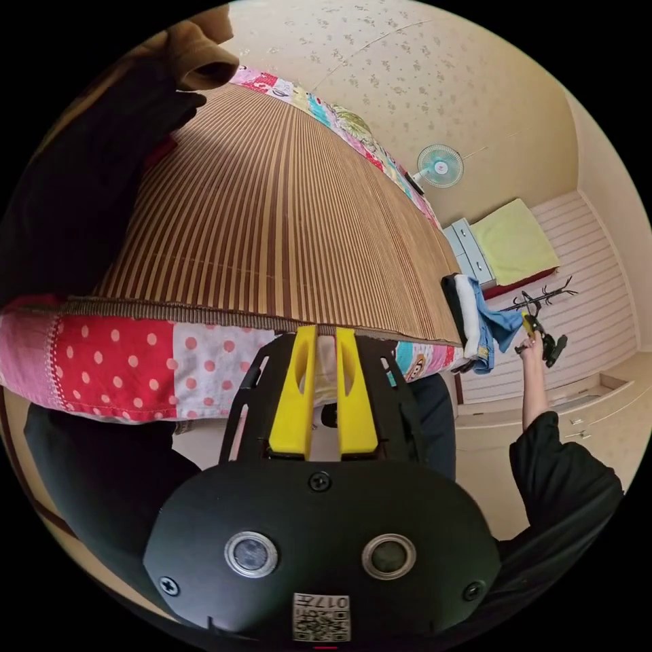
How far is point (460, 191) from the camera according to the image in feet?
4.978

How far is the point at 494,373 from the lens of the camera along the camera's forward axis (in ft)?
6.939

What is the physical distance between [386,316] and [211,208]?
0.989 ft

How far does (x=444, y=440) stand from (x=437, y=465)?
7.2cm

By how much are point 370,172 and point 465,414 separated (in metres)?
3.176

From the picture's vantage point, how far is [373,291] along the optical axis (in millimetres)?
316

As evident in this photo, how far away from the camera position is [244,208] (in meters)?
0.194

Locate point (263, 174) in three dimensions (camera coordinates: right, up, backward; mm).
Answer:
(-103, 252, -230)

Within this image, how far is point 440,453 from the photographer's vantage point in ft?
1.282

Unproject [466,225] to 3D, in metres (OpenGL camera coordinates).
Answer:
(1.793, 1.417, -1.868)

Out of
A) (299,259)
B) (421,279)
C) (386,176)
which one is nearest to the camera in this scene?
(299,259)

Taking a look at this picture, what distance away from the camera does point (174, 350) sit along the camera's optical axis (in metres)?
0.125

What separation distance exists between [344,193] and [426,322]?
1.236 feet

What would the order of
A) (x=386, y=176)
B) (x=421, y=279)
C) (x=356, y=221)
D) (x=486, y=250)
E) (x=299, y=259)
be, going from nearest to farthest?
(x=299, y=259), (x=356, y=221), (x=421, y=279), (x=386, y=176), (x=486, y=250)

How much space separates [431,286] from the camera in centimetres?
60.3

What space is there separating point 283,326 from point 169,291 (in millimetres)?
113

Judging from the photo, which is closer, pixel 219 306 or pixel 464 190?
pixel 219 306

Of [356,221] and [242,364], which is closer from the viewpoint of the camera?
[242,364]

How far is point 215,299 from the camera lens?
0.497 ft

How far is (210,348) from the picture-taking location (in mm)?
145

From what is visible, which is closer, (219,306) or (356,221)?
(219,306)

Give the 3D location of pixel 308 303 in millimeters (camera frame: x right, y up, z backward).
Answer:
(-24, 35, -220)

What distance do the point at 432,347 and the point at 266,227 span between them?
456 millimetres
